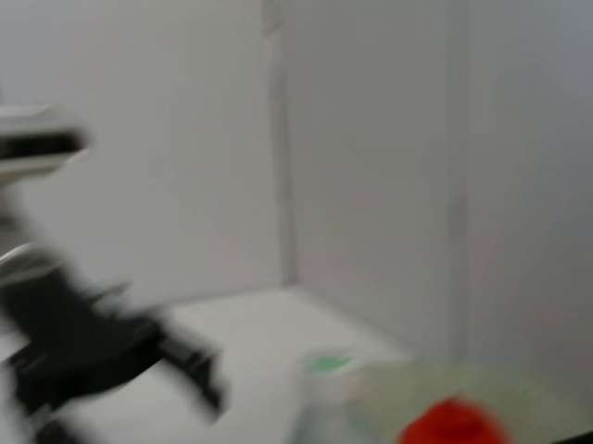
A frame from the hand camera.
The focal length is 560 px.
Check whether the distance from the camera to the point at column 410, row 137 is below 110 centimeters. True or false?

true

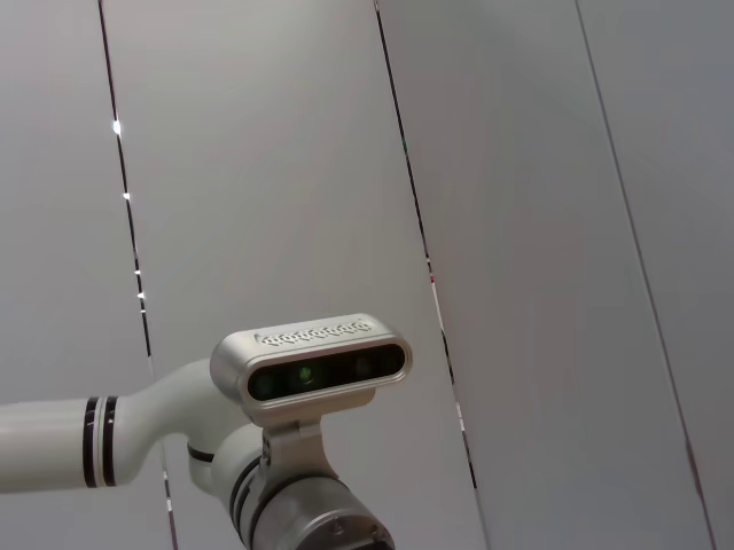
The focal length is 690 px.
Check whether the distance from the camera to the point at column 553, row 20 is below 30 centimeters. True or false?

false

